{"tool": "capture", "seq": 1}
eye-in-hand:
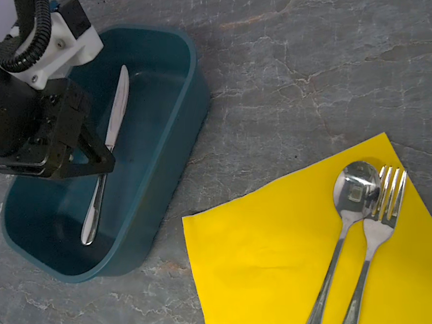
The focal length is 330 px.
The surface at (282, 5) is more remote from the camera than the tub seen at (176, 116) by 3.6in.
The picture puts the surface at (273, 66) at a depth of 14.0in.
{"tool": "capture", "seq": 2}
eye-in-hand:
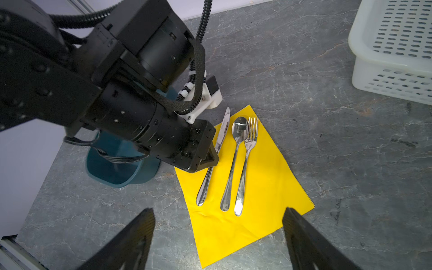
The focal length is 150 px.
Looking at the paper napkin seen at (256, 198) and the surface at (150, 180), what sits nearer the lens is the paper napkin seen at (256, 198).
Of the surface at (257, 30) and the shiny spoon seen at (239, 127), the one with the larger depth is the surface at (257, 30).
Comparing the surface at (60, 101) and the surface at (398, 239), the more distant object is the surface at (398, 239).
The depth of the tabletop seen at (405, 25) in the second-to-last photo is 12.4in.
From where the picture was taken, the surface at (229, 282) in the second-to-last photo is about 11.2in away.
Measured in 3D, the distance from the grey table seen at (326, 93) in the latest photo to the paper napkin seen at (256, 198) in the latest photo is 8.6in.
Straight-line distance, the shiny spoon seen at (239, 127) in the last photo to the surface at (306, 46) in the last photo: 8.8in.
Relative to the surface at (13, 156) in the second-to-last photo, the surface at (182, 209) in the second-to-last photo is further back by 3.5in.
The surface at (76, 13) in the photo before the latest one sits 11.6in from the camera.
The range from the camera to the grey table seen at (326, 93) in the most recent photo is 11.0in.
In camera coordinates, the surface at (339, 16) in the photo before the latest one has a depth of 13.7in.
